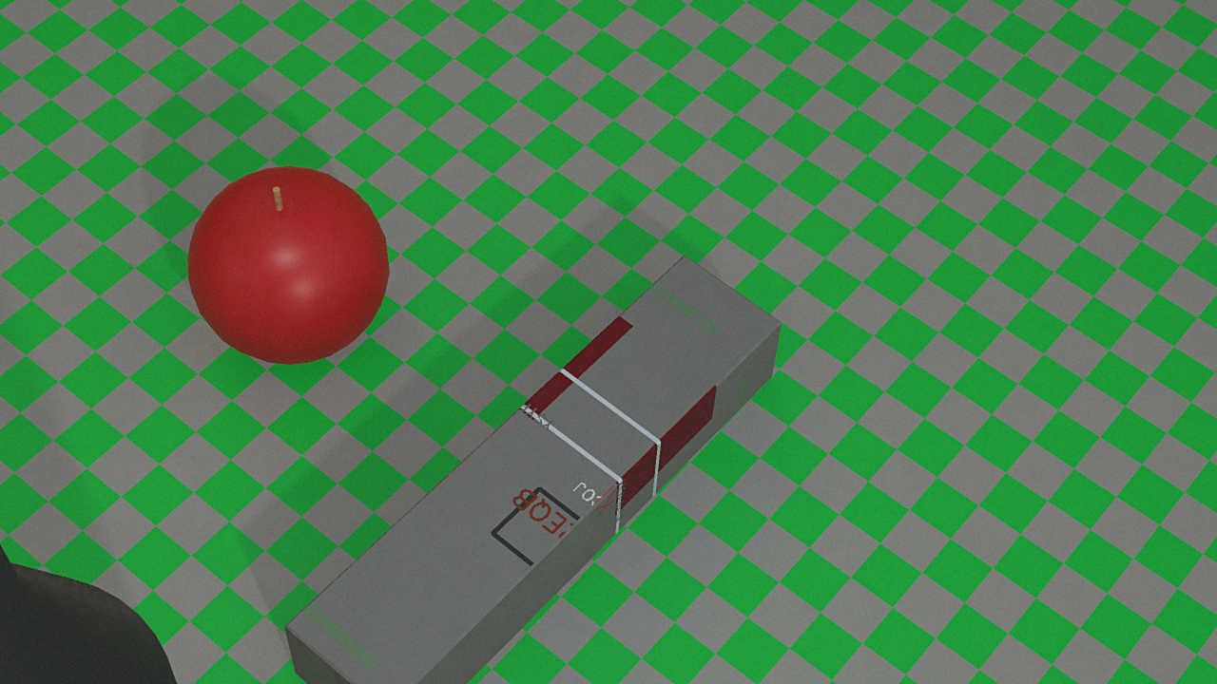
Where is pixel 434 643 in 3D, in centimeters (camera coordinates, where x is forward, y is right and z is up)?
(61.1, -5.5, -9.6)

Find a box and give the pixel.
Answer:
(541, 491)

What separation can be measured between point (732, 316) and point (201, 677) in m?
0.221

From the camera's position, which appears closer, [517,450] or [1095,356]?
[517,450]

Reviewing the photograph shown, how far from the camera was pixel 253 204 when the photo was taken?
67.3cm

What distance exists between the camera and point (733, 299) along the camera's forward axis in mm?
692

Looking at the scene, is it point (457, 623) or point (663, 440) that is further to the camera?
point (663, 440)

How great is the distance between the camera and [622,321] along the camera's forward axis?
685 mm

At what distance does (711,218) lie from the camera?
29.93 inches

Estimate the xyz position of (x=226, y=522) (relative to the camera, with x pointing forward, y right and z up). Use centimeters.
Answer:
(67.6, -13.4, -6.3)

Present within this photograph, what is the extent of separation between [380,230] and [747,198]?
0.510 ft

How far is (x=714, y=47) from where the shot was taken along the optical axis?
0.812 meters

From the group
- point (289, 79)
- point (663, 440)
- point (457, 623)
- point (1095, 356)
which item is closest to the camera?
point (457, 623)

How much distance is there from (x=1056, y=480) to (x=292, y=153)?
32.3 centimetres

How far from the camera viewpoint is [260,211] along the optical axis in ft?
2.201

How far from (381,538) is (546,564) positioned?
5.5 centimetres

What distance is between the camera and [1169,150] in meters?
0.788

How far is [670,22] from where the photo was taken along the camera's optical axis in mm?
820
